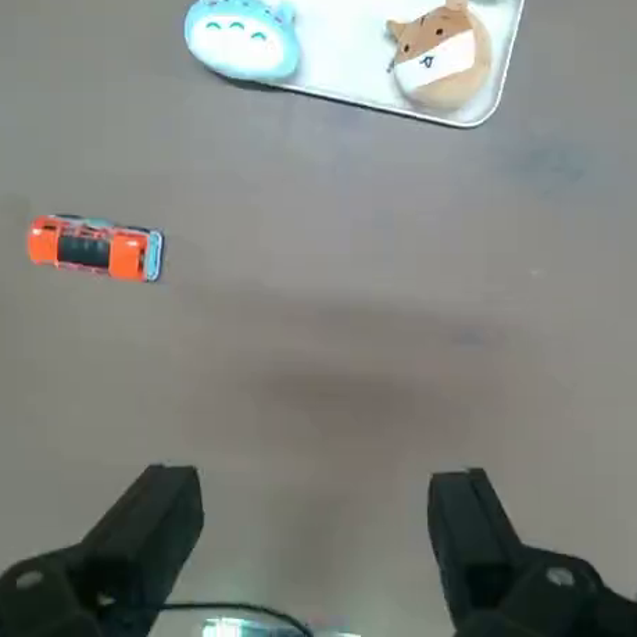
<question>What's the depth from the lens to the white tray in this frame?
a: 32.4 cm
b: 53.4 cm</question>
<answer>b</answer>
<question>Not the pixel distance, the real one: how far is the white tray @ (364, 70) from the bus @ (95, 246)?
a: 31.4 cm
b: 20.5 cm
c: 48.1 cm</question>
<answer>a</answer>
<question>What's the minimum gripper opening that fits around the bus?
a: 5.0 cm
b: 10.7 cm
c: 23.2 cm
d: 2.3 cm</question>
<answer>a</answer>
